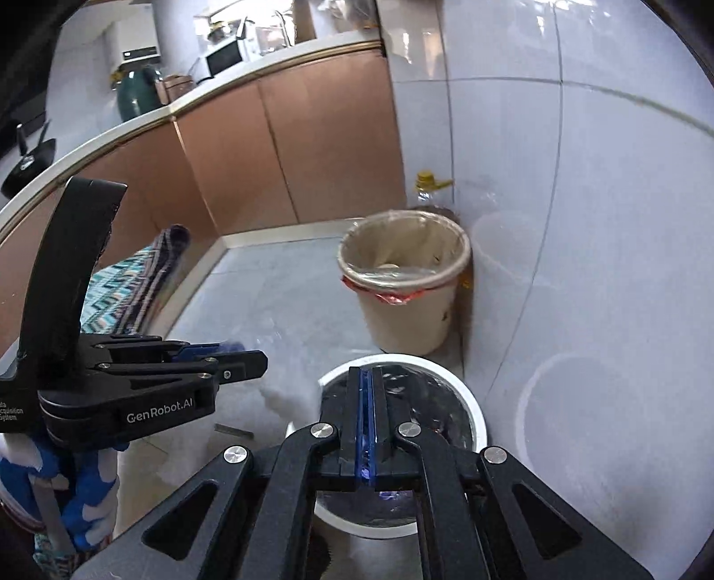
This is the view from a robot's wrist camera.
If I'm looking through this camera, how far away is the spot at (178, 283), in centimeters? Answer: 96.7 centimeters
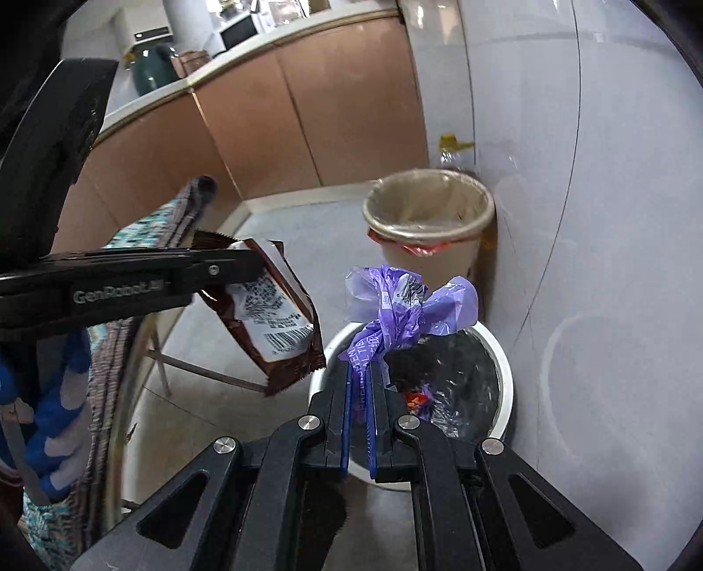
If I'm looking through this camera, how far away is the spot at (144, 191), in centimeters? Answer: 67.1 centimeters
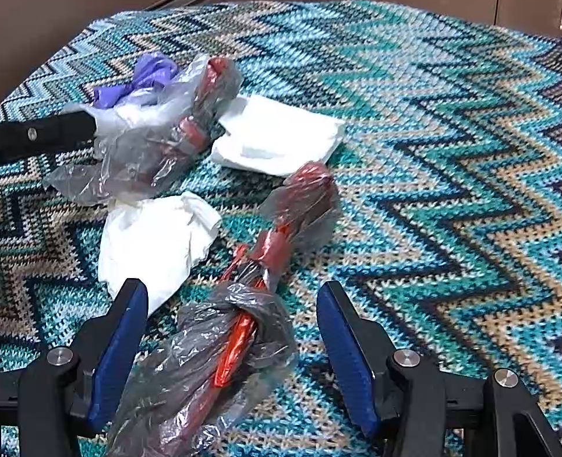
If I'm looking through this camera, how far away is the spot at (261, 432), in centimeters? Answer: 11.9 centimeters
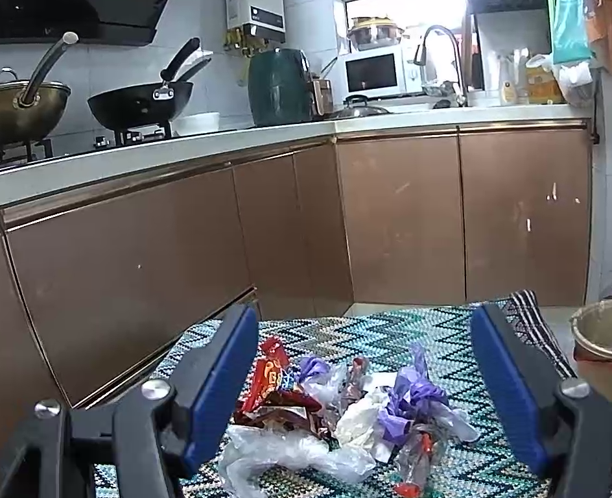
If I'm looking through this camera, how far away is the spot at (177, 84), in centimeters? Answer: 93.7 centimeters
